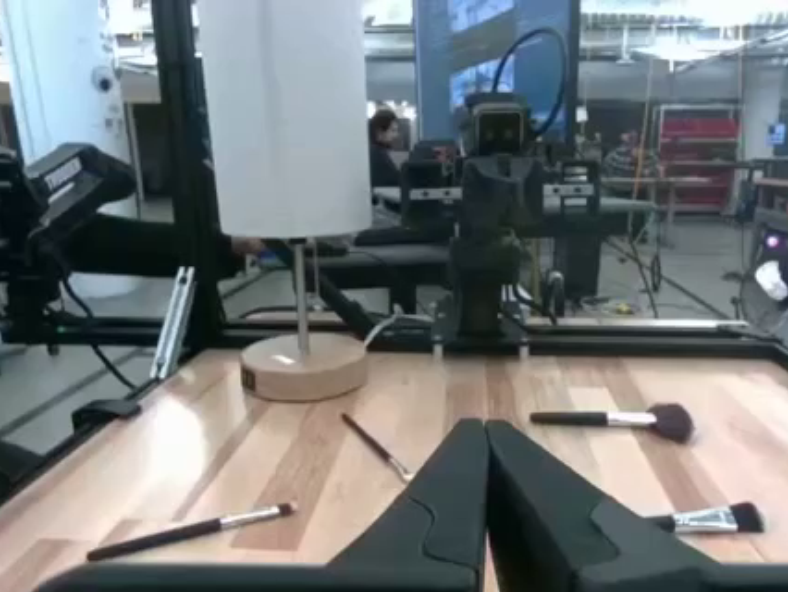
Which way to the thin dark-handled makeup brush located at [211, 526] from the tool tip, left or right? left
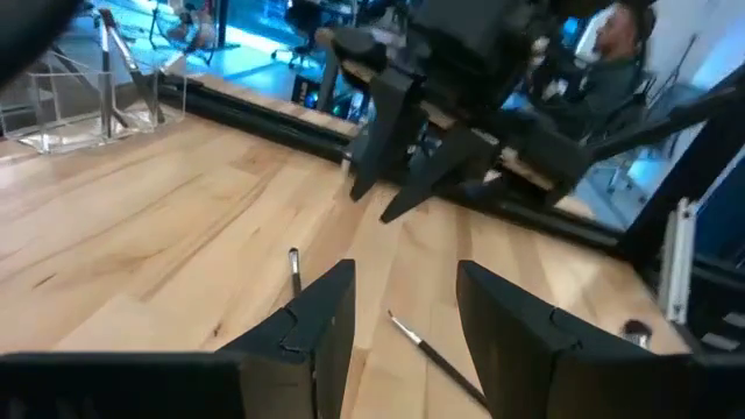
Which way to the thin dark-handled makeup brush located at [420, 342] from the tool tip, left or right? right
